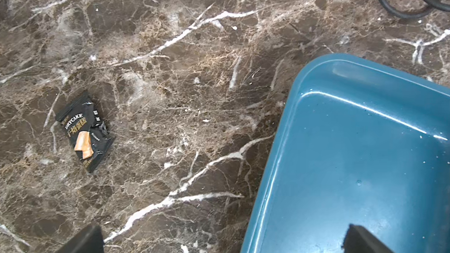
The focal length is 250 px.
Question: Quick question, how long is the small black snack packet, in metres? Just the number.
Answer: 0.076

